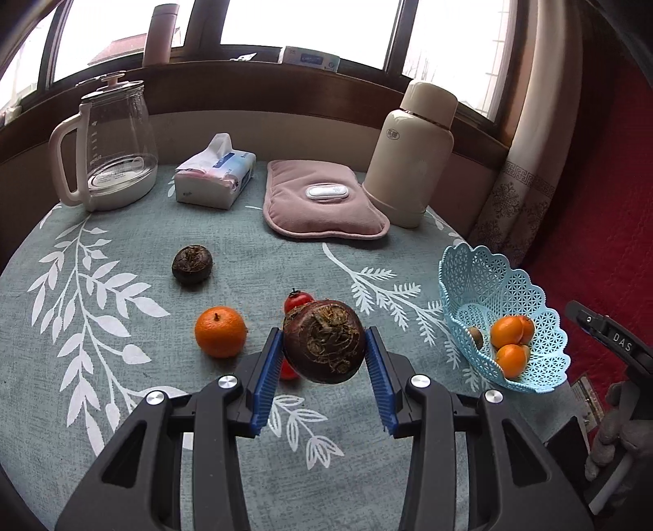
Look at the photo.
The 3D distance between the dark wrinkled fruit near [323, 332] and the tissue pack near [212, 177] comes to 0.29 m.
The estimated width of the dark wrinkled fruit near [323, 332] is 0.04 m.
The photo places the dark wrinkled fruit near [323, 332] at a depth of 0.11 m.
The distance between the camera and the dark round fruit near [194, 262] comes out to 0.22 m.
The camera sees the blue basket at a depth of 0.30 m.
